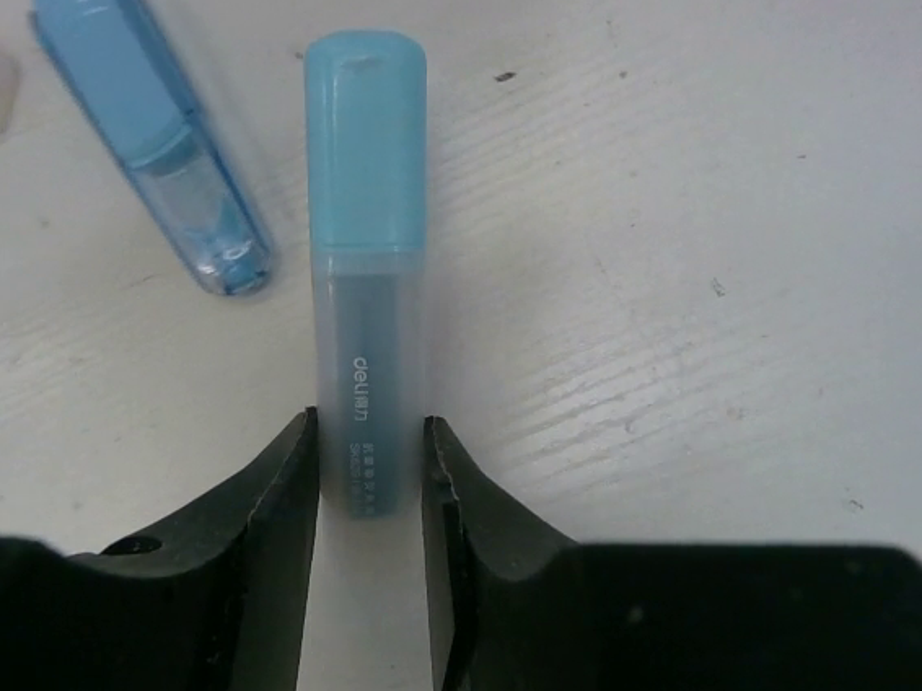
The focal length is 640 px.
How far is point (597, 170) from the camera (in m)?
0.154
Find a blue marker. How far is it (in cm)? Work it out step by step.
Pixel: (95, 25)
Edge pixels: (109, 148), (193, 95)
Span in the image = sqrt((193 - 109)**2 + (148 - 95)**2) = 99 px
Real span ~ 2.4 cm
Depth = focal length * real span / span in the image = 640 * 2.4 / 99 = 15.5 cm
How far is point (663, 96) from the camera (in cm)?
15.1
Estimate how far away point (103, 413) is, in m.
0.175
